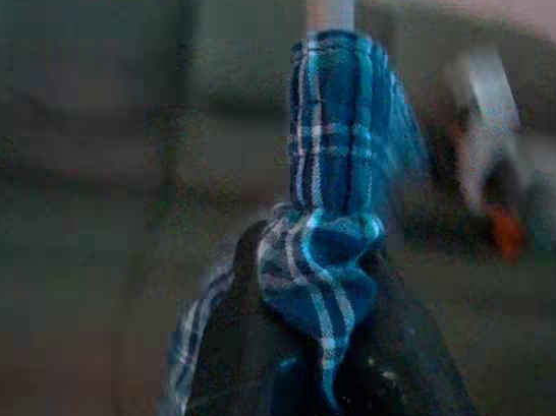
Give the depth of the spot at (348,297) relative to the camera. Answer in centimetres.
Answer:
about 6.1cm
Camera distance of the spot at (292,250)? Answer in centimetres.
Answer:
about 6.5cm
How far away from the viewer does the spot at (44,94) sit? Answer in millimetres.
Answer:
about 907mm
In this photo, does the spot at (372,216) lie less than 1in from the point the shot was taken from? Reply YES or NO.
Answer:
NO
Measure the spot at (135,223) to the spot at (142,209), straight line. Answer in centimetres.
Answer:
about 5.9cm
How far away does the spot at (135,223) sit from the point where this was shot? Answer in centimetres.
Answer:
about 87.7cm
